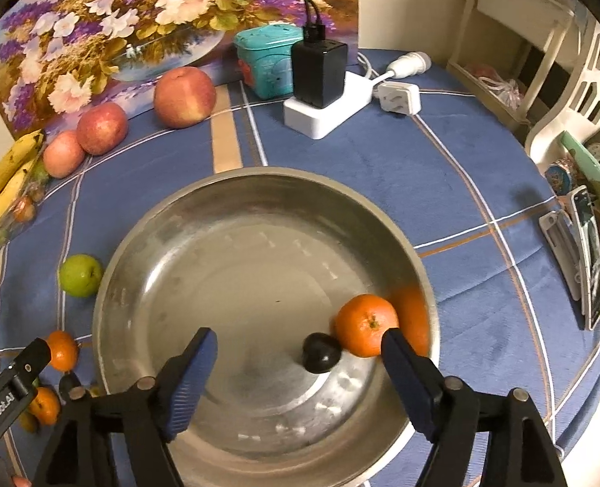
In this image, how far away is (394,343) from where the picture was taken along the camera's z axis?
8.9 cm

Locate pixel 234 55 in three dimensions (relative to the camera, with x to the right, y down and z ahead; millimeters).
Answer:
(-89, -263, 279)

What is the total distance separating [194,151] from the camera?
23.8 cm

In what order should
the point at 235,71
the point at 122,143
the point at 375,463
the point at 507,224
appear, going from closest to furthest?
the point at 375,463, the point at 507,224, the point at 122,143, the point at 235,71

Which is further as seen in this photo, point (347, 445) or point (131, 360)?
point (131, 360)

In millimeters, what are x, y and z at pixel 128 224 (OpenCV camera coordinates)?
(-159, -21, 202)

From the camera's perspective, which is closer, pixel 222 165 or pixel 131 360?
pixel 131 360

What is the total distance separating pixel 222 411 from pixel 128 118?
0.395 metres

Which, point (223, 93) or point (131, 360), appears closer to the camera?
point (131, 360)

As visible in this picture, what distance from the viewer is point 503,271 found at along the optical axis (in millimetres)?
179

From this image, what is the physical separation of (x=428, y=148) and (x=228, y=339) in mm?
266

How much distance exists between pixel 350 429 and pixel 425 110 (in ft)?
1.166

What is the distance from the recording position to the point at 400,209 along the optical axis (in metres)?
0.206

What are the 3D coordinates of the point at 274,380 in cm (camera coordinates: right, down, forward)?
(-1.7, 8.9, 15.1)

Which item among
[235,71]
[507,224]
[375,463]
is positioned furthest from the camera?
[235,71]

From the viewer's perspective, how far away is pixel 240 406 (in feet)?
0.467

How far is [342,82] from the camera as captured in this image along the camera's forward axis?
0.218m

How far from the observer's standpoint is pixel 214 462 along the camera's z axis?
0.115m

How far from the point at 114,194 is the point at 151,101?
169 mm

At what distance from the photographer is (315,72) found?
18.9 cm

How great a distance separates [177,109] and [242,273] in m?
0.198

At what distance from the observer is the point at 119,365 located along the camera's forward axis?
0.435 feet

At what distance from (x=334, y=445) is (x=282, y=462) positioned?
3.6 centimetres
